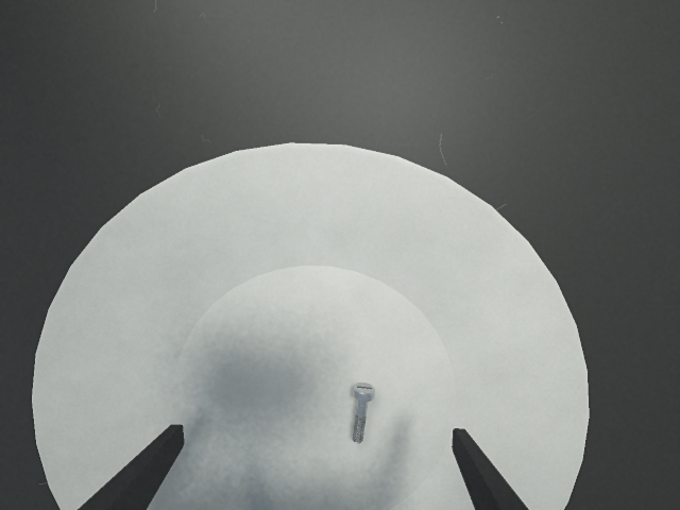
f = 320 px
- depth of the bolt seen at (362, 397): 160 mm
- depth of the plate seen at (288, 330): 167 mm
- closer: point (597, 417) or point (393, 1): point (393, 1)
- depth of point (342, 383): 171 mm
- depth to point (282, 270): 163 mm
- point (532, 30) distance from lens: 152 mm
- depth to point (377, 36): 152 mm
